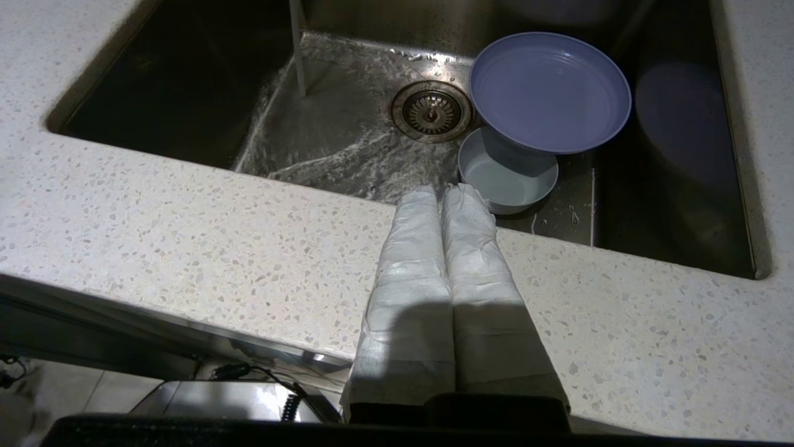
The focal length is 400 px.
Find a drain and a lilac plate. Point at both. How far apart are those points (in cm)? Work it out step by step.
Drain: pixel (431, 109), depth ≈ 56.8 cm
Lilac plate: pixel (549, 85), depth ≈ 50.2 cm
Offset in the image plane ≈ 14.5 cm
Depth offset = 56.8 - 50.2 = 6.6 cm
Distance = √(offset in the image plane² + depth offset²) = √(14.5² + 6.6²) = 15.9 cm
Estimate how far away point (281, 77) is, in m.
0.596
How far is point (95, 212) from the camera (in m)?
0.258
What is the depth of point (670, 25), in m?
0.421
